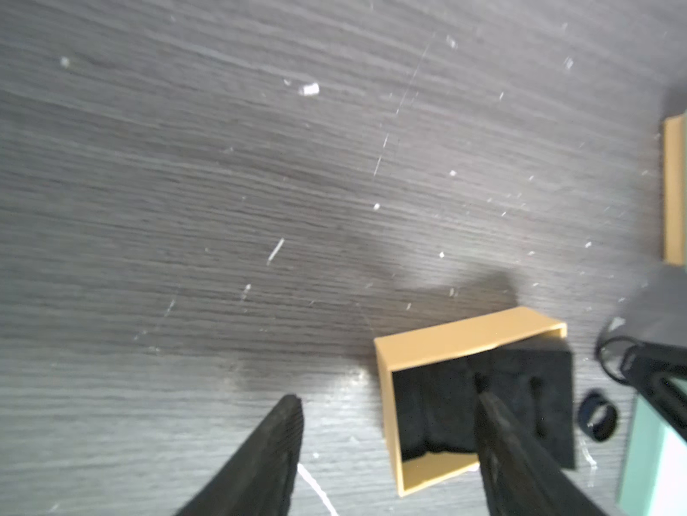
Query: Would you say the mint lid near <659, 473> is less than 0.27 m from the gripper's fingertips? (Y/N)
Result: Y
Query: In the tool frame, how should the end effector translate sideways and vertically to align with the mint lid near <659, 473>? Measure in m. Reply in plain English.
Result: It's 0.15 m to the right and 0.09 m down in the gripper's frame.
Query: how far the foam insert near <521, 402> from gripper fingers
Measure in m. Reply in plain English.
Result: Something like 0.05 m.
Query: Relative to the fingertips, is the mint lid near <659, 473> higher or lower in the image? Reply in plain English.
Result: In the image, the mint lid near <659, 473> appears lower than the fingertips.
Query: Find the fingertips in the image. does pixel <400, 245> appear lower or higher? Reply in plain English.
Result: Pixel <400, 245> is higher in the image.
